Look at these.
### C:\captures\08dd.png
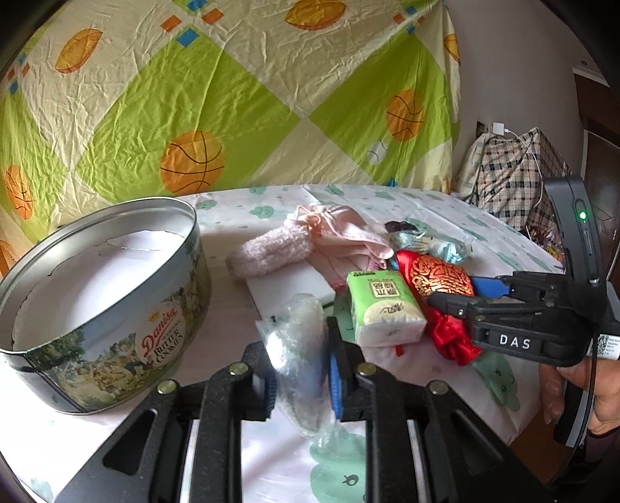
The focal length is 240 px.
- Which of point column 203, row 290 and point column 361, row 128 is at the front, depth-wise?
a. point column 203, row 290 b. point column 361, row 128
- a
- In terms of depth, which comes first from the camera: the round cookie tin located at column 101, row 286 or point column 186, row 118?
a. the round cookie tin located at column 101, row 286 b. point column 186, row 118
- a
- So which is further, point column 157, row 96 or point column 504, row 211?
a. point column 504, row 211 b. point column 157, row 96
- a
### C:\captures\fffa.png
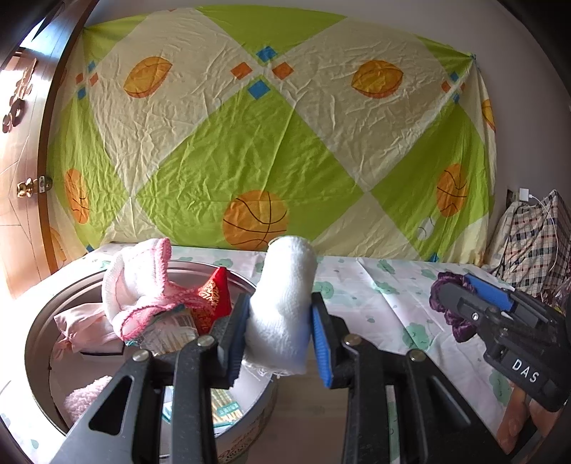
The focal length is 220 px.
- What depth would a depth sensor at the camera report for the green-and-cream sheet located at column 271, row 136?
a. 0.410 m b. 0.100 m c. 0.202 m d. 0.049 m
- a
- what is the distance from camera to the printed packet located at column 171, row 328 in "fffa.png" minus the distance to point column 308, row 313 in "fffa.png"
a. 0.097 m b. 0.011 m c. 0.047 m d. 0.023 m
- c
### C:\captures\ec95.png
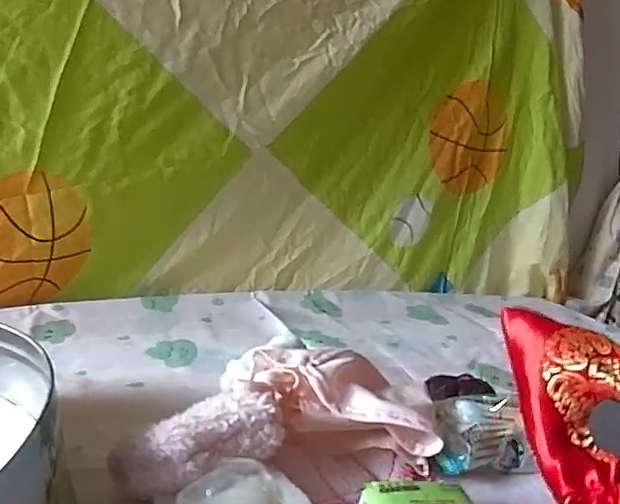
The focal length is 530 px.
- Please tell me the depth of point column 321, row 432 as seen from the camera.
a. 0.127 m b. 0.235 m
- b
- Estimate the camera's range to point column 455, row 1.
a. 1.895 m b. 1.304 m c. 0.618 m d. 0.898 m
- c
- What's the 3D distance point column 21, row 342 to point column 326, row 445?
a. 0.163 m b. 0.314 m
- a
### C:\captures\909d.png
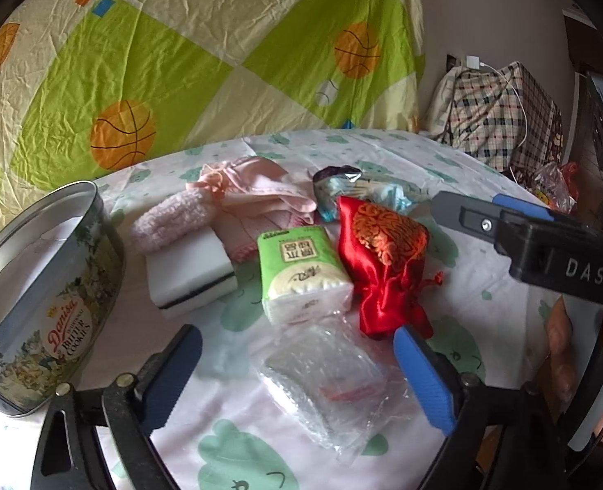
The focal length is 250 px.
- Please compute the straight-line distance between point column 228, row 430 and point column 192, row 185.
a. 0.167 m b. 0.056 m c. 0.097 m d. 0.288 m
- a
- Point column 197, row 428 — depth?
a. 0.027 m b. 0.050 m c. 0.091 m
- c
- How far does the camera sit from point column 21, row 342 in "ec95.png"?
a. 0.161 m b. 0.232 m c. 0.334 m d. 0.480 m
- b
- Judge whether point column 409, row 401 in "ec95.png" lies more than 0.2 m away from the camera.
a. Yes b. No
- a
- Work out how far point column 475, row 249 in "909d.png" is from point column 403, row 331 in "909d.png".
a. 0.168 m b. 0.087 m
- a
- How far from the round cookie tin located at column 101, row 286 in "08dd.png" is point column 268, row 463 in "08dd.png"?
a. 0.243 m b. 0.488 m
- a
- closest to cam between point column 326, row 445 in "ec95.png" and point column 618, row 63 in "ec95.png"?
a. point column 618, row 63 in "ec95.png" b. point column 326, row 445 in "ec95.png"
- b
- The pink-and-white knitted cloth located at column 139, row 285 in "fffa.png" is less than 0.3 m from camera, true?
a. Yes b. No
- a
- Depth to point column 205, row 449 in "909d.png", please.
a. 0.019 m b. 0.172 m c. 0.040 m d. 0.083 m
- d
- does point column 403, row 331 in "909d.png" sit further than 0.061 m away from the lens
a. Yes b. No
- a
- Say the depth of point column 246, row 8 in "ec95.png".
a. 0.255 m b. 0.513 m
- b
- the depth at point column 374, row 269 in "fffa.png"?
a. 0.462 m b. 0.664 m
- a
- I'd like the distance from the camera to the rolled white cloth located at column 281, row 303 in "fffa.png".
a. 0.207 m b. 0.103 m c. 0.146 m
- b
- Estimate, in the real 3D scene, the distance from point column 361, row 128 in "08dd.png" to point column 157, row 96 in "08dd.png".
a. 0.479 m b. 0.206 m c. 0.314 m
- a
